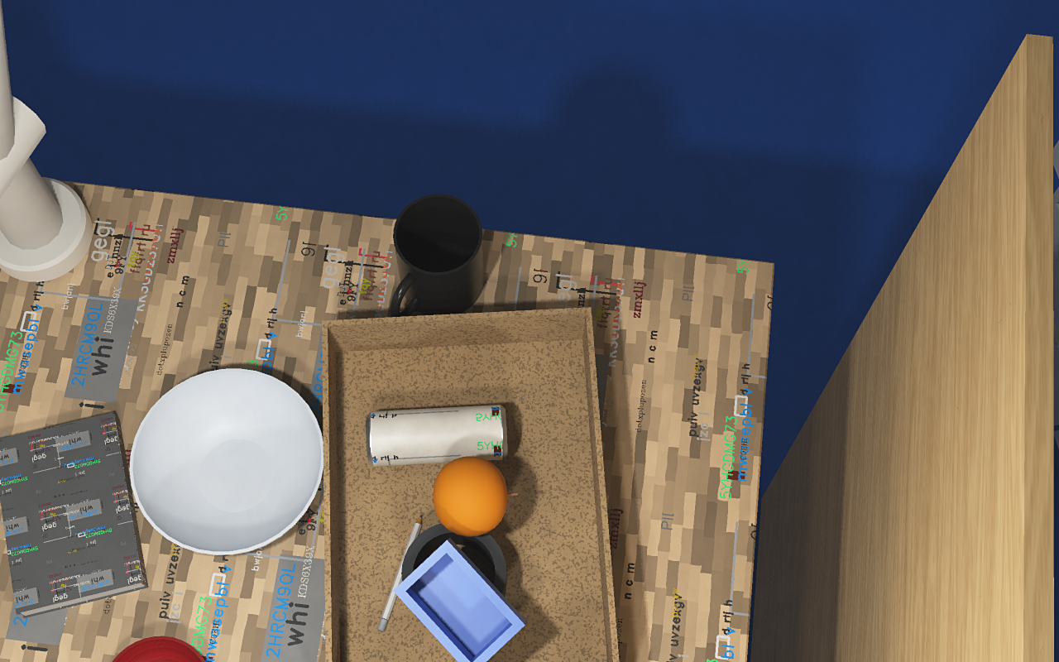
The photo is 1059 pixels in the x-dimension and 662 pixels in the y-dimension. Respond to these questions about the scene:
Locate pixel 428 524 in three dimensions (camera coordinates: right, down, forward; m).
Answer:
(-0.097, 0.186, 1.502)

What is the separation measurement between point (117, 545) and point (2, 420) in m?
0.188

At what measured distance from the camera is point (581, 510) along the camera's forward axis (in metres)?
1.508

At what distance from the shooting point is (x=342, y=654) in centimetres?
145.5

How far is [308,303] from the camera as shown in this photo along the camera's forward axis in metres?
1.587

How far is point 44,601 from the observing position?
4.752 ft

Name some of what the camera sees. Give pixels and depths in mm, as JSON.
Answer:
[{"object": "mug", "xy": [438, 248], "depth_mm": 1606}, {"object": "can", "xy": [436, 434], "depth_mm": 1480}]

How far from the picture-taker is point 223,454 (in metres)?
1.523

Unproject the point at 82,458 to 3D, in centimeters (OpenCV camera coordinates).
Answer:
(-43.0, 12.2, 149.9)

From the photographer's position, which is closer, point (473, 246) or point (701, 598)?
point (701, 598)

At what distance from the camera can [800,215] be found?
8.644 feet

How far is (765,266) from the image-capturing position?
1608mm

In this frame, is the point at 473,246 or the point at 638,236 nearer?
the point at 473,246

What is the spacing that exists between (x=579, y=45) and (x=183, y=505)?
148.2cm

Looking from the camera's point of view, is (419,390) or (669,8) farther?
(669,8)

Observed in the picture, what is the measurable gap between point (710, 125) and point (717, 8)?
9.33 inches

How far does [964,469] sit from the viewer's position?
1230 millimetres

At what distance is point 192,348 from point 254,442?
4.77 inches
